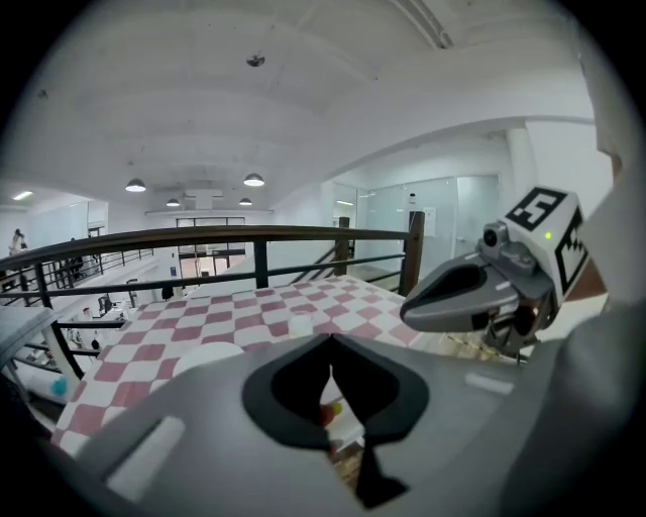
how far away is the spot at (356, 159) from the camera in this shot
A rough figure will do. 2.1 m
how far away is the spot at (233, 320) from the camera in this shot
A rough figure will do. 0.4 m
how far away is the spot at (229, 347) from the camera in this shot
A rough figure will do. 0.3 m
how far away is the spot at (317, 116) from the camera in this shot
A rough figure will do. 2.5 m
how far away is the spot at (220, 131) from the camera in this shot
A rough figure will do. 2.4 m
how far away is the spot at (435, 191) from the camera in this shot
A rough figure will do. 2.7 m
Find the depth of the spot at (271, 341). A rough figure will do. 0.3 m
